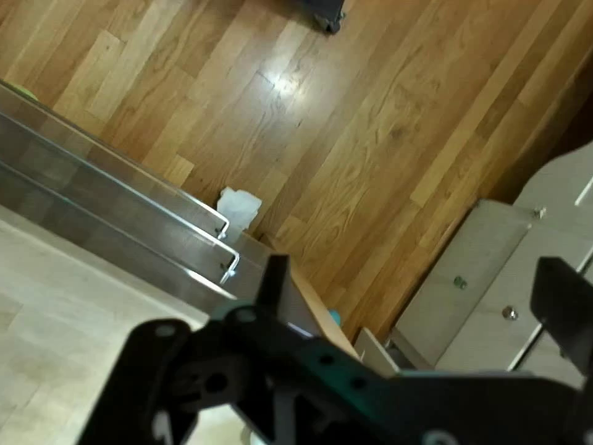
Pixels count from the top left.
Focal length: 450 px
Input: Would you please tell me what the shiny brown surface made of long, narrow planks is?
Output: A wooden floor
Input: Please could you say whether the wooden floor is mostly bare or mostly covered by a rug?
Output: The wooden floor is mostly bare.
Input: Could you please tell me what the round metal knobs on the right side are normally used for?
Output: They are normally gripped to pull something open, such as a drawer or cabinet door.
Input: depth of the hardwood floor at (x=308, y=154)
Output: 50.6 inches
